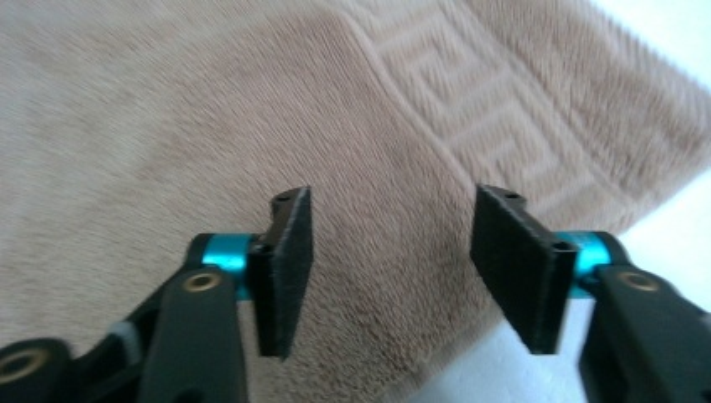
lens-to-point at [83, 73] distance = 15.4 centimeters
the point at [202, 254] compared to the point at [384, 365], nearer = The point at [202, 254]
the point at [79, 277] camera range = 11.8 centimeters
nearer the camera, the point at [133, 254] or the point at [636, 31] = The point at [133, 254]
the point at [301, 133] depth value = 13.5 centimeters
